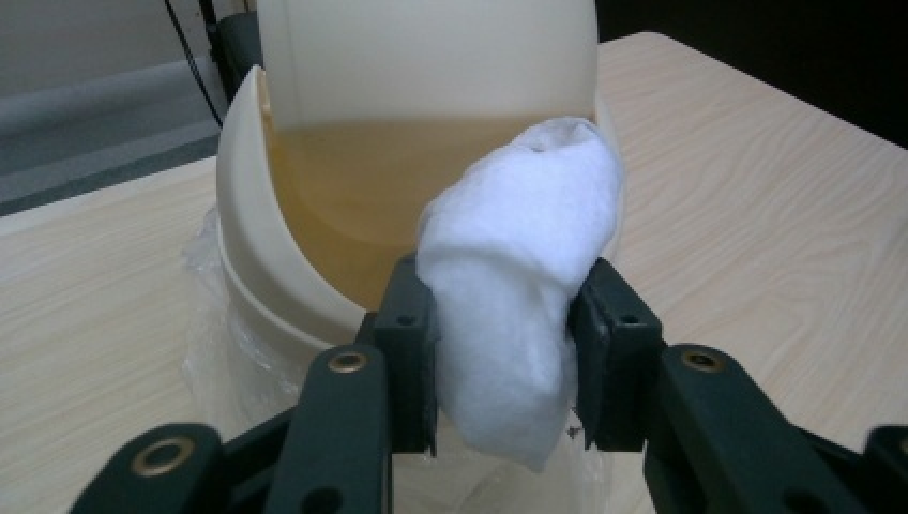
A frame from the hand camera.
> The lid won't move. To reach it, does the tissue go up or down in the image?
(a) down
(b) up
(b) up
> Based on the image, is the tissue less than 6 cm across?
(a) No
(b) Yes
(b) Yes
